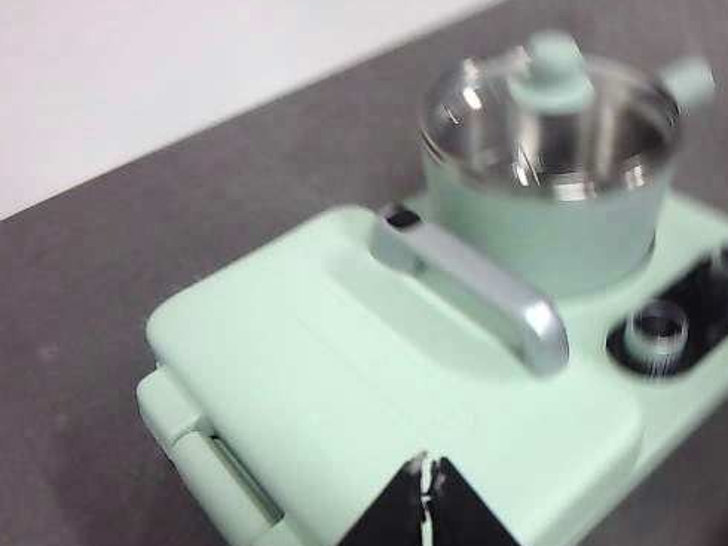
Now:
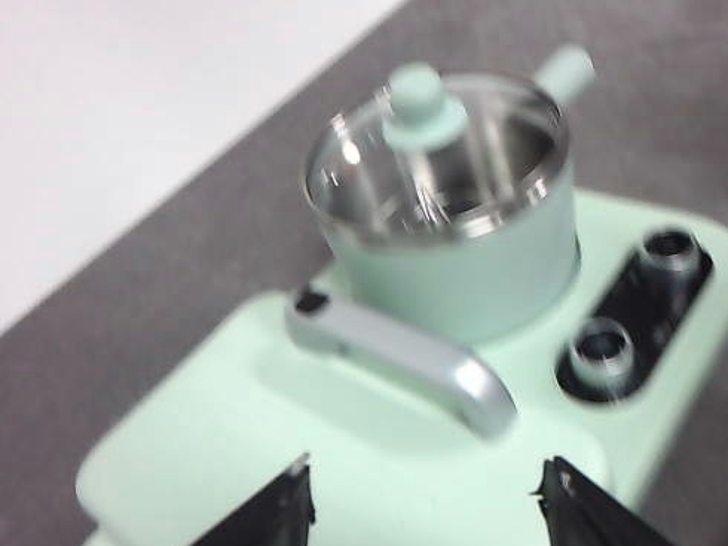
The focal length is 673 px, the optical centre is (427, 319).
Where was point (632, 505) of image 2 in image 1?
[648, 469]
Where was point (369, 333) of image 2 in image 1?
[452, 255]
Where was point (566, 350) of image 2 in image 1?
[624, 322]
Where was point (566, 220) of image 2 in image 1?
[651, 212]
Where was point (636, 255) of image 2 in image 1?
[709, 258]
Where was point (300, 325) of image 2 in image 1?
[388, 236]
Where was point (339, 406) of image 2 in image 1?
[404, 316]
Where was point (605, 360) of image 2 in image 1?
[658, 340]
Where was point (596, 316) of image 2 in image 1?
[661, 299]
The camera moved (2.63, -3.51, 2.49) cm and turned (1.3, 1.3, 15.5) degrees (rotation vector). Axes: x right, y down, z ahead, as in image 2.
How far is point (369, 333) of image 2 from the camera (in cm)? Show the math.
Same point in image 1: (452, 255)
Lens distortion: small
Without the rotation = (452, 255) rotated by (-1.3, -1.3, -15.5) degrees = (421, 268)
Shift in y = 268 - 333 = -65 px
Pixels from centre = 268 - 319 = -51 px
Depth = (focal length · move down - pixels from centre · move ahead) / shift = (673 · (-3.51) - (-51) · 2.49) / (-65) = (-2362.23 - (-126.99)) / (-65) = -2235.24 / (-65) = 34.4 cm
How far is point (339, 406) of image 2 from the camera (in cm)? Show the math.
Same point in image 1: (404, 316)
Lens distortion: small
Without the rotation = (404, 316) rotated by (-1.3, -1.3, -15.5) degrees = (391, 339)
Shift in y = 339 - 406 = -67 px
Pixels from centre = 339 - 319 = 20 px
Depth = (focal length · move down - pixels from centre · move ahead) / shift = (673 · (-3.51) - 20 · 2.49) / (-67) = (-2362.23 - 49.8) / (-67) = -2412.03 / (-67) = 36.0 cm
